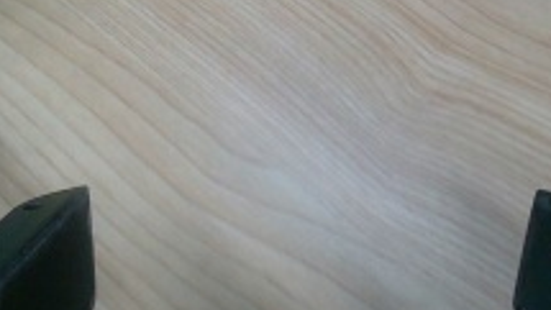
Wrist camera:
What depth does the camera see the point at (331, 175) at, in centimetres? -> 15.2 cm.
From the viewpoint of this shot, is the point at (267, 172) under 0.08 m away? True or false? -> False.
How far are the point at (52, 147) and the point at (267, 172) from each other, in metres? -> 0.067 m.
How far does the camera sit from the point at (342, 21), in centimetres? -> 18.0 cm.
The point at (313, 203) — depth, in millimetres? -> 149 mm.
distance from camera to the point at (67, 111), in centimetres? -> 17.3 cm.
